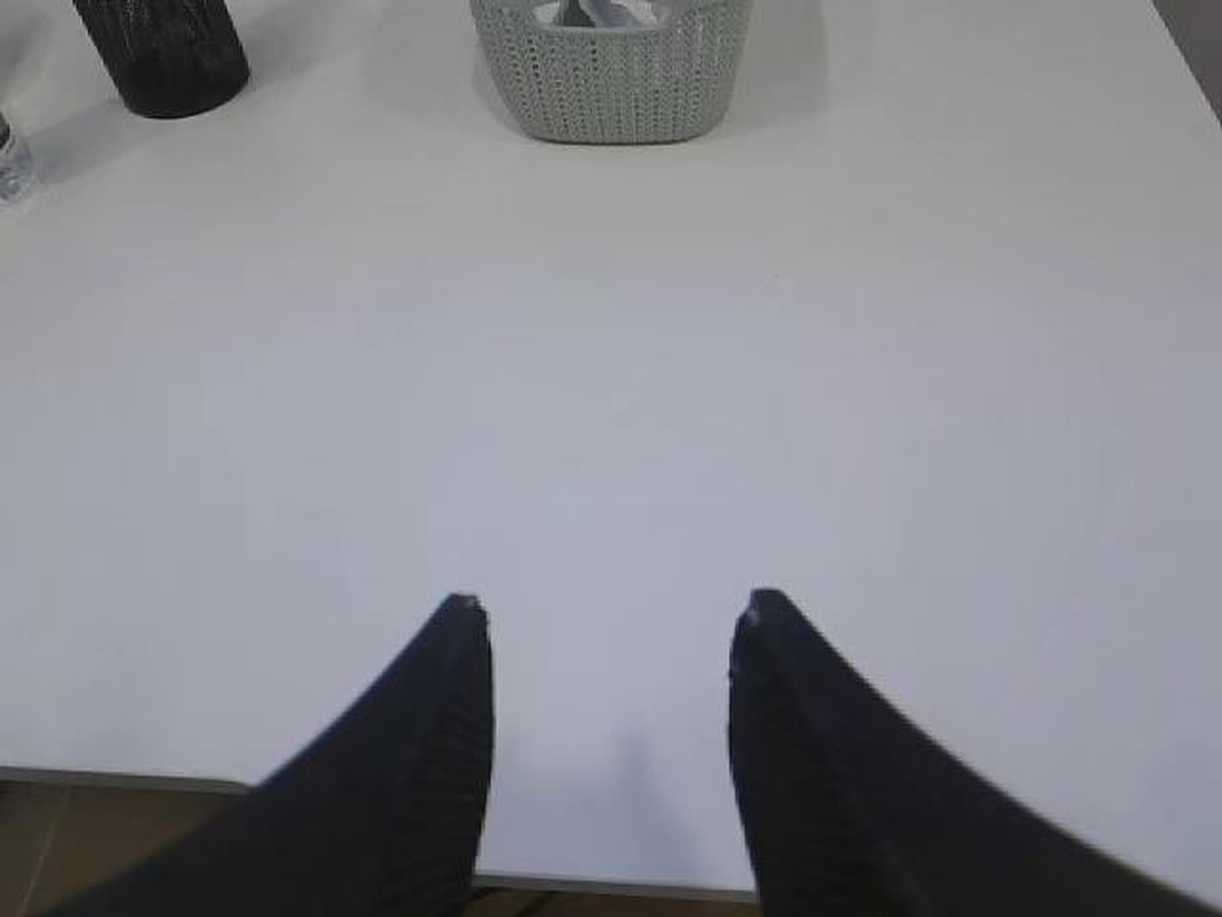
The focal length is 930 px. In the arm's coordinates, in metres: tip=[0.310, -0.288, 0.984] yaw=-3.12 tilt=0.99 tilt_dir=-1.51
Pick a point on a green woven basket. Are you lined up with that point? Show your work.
Green woven basket: at (613, 67)
Going straight down, the gripper lands at: (638, 859)
Error right in the picture ≈ 0.001 m
Error up in the picture ≈ 0.369 m
Picture right, in the arm's axes = (cos(yaw), sin(yaw)) = (cos(-3.12), sin(-3.12)) = (-1.000, -0.022)
Picture up, in the arm's axes = (-sin(yaw), cos(yaw)) = (0.022, -1.000)
Move = error right × picture right + error up × picture up = 0.001 × (-1.000, -0.022) + 0.369 × (0.022, -1.000) = (0.007, -0.369) m
Target = tip + move = (0.310, -0.288) + (0.007, -0.369) = (0.317, -0.657) m
Length of the move = √(0.007² + (-0.369)²) = 0.369 m
Lined up (within 0.02 m)? 0.369 ≥ 0.02, so no
